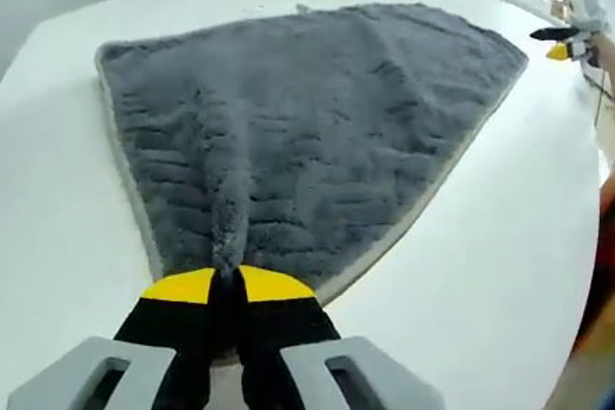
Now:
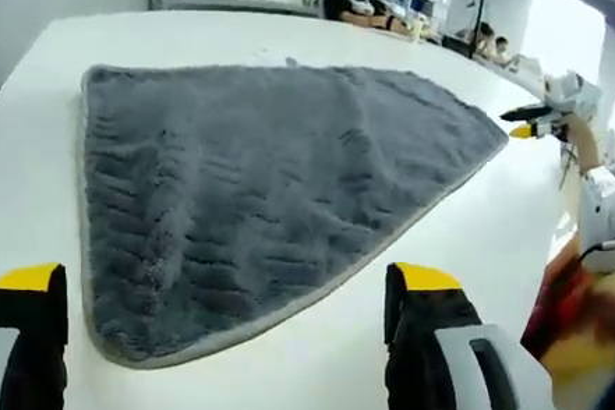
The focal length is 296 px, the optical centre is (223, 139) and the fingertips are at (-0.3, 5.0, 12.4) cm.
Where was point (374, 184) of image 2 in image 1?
[420, 112]
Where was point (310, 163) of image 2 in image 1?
[352, 101]
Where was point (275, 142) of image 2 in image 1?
[311, 86]
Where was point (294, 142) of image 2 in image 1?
[330, 83]
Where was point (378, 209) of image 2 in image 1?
[431, 136]
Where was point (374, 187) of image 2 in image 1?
[421, 114]
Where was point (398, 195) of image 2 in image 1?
[445, 121]
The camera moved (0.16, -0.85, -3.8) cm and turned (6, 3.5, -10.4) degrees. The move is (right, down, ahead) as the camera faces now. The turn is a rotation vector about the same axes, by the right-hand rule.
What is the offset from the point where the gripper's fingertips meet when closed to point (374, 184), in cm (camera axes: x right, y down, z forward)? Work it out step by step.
Match in image 1: (420, 112)
Lens distortion: too large to triangulate
Depth by eye ≈ 23.4 cm
Right of the camera ≈ 13.2 cm
Down from the camera ≈ 4.0 cm
Offset = (right, down, depth) − fingertips = (13.2, 4.0, 23.4) − (-0.3, 5.0, 12.4) = (13.5, -1.0, 11.0) cm
If I closed now, would that point be between the fingertips? no
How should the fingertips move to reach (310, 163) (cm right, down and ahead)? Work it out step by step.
Match in image 1: (352, 101)
Lens distortion: too large to triangulate
Depth by eye ≈ 25.0 cm
Right of the camera ≈ 7.5 cm
Down from the camera ≈ 2.2 cm
Offset = (right, down, depth) − fingertips = (7.5, 2.2, 25.0) − (-0.3, 5.0, 12.4) = (7.8, -2.8, 12.6) cm
If I closed now, would that point be between the fingertips? no
